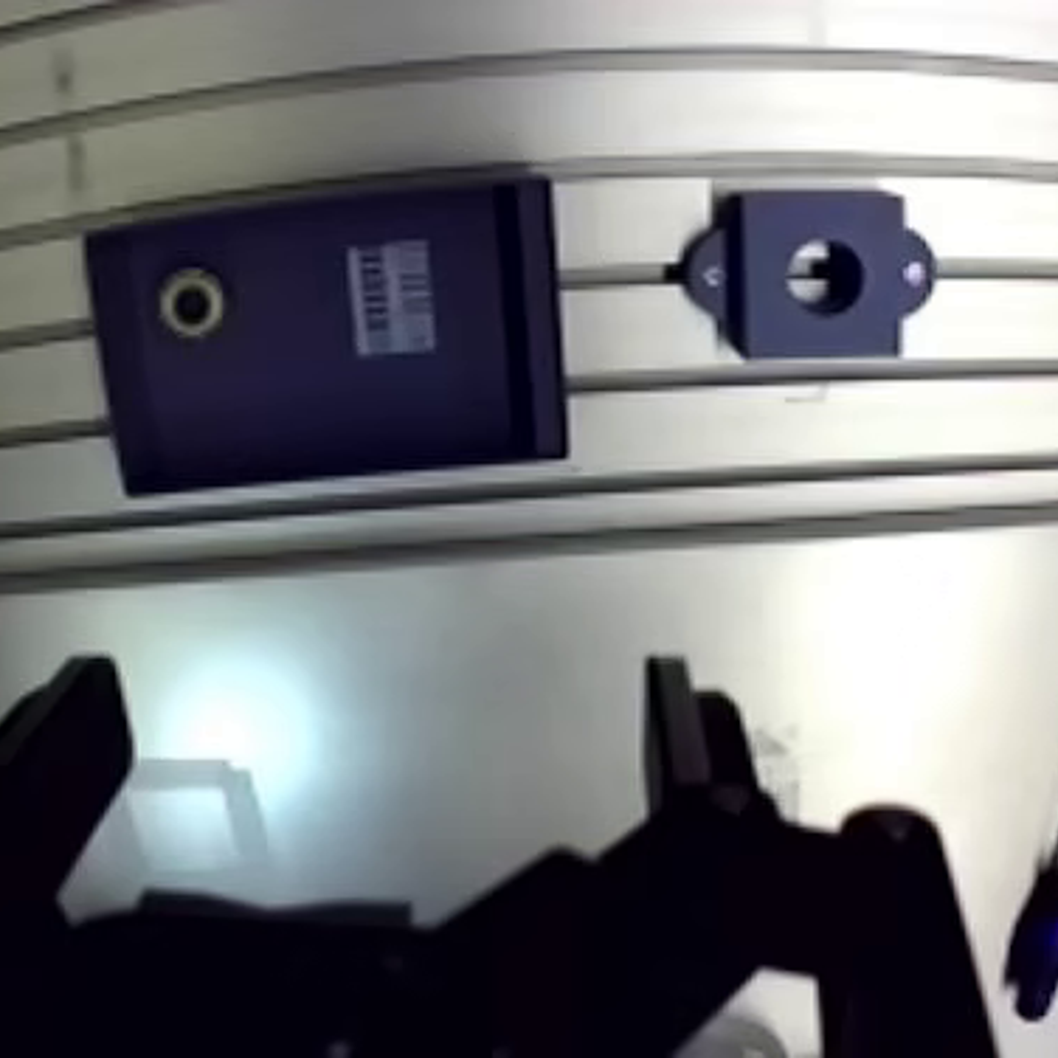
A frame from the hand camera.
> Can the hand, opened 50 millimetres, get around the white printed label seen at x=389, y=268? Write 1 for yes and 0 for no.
1
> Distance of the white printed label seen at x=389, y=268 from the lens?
around 465 millimetres
